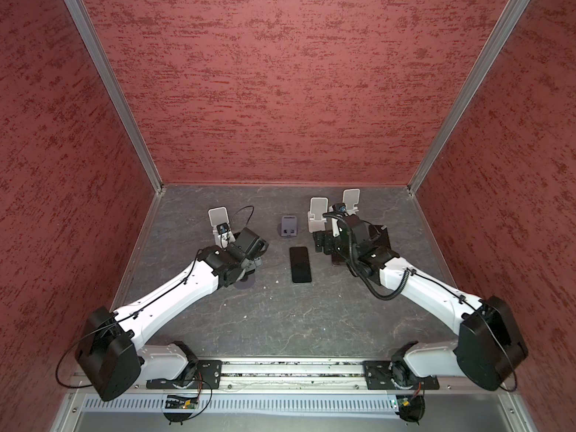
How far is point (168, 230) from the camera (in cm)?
107.5
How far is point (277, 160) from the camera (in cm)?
115.3
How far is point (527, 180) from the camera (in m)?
0.714
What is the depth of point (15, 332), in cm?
58.4
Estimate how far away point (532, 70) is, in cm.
70.1
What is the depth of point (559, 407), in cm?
63.4
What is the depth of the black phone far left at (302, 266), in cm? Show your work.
Edges: (302, 249), (302, 282)
Actual size ~ 12.6 cm
Apparent size = 282 - 249 = 33 px
Focal length ~ 270 px
Distance = focal length * actual size / apparent size = 270 * 12.6 / 33 = 103.1 cm
